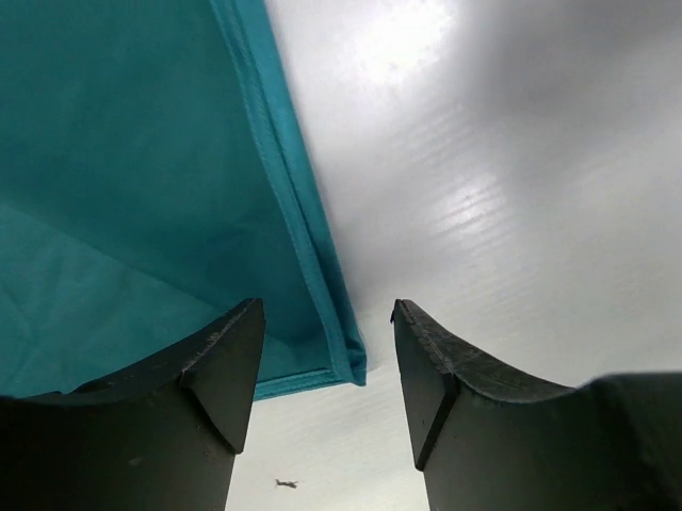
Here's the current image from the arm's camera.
I wonder if pixel (229, 201) is further away from the camera than pixel (25, 401). Reply YES or NO. Answer: YES
I wonder if pixel (32, 186) is further away from the camera than pixel (428, 415). Reply YES or NO. Answer: YES
For the log: distance between pixel (428, 415) and pixel (32, 186)? Answer: 19.5 cm
Estimate the distance that separates pixel (184, 172) and pixel (497, 226). Answer: 14.1 cm
Say how far pixel (25, 401) is from pixel (229, 201). Answer: 15.0 cm
I'd like the distance from the camera to pixel (393, 80). Answer: 17.1 cm
how far away is pixel (497, 226) from the camera in this shot Answer: 18.9 cm
Say the depth of pixel (184, 172). Answer: 18.0 cm
